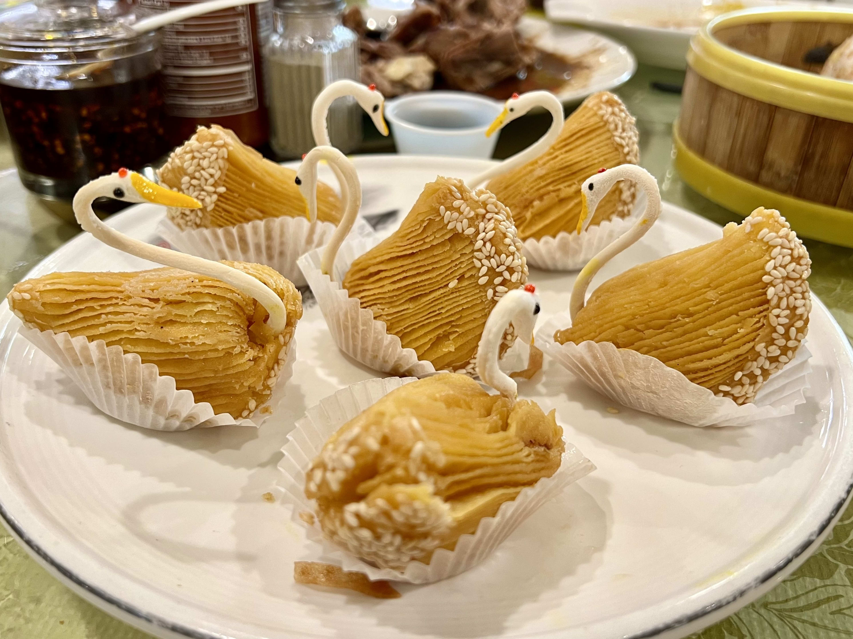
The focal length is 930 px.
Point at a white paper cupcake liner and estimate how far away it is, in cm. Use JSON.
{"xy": [442, 559], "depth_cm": 20.0}
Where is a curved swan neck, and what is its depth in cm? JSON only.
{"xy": [176, 257], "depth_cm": 23.8}
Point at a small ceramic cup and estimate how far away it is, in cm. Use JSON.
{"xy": [443, 123], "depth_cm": 41.8}
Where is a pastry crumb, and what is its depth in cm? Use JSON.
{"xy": [341, 579], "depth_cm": 20.7}
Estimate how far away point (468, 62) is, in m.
0.466
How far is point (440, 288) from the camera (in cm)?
26.0
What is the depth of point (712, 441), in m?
0.249
